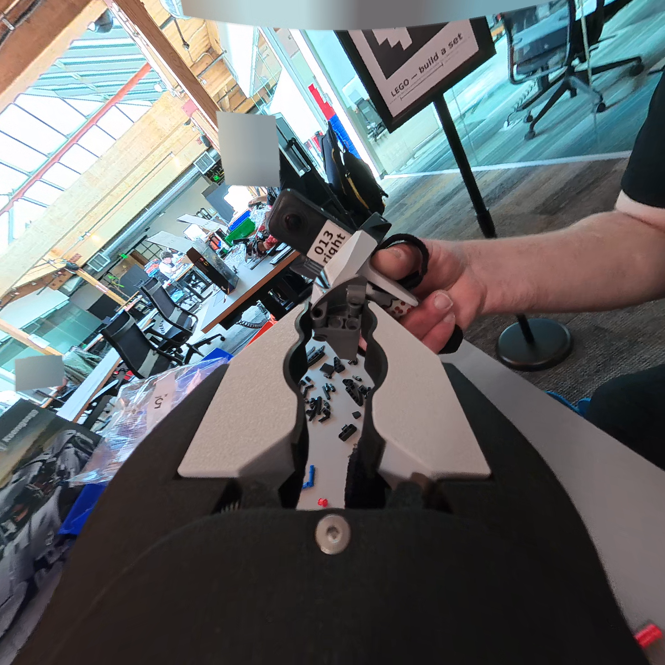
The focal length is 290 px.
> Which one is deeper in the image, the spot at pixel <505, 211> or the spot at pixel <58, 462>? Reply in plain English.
Farther: the spot at pixel <505, 211>
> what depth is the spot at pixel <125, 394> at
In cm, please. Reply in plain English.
Somewhere near 54.2 cm.
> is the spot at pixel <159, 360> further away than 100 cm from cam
yes
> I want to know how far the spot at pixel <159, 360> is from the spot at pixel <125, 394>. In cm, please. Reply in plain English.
Roughly 214.8 cm.
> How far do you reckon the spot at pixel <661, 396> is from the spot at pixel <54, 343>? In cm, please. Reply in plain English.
About 699.1 cm, straight-line.
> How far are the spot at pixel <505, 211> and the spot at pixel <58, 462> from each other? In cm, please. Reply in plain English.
Approximately 223.5 cm.
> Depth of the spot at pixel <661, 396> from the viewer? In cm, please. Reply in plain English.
Somewhere near 31.8 cm.
